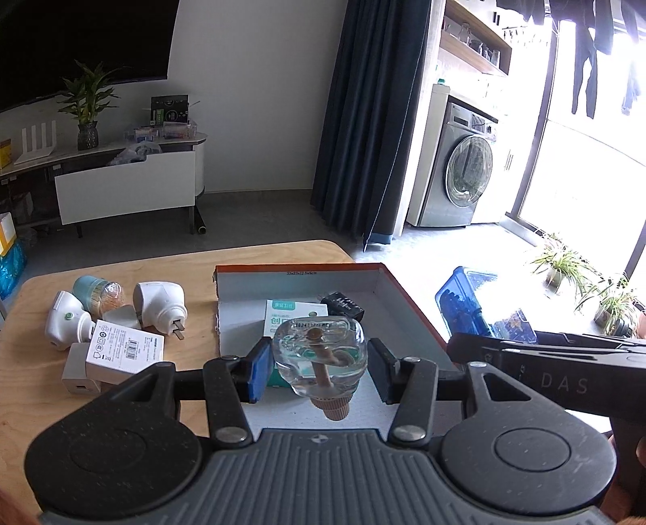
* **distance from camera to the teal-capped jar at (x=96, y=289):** 27.1 centimetres
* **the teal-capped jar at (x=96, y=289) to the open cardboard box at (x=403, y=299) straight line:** 36.4 centimetres
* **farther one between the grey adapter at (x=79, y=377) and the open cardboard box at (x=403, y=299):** the open cardboard box
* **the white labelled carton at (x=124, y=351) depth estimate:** 22.2 centimetres
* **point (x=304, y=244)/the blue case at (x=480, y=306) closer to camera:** the blue case at (x=480, y=306)
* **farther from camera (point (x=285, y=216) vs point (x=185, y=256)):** point (x=285, y=216)
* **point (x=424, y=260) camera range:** 140.1 centimetres
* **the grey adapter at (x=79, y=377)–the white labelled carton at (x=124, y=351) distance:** 5.6 centimetres
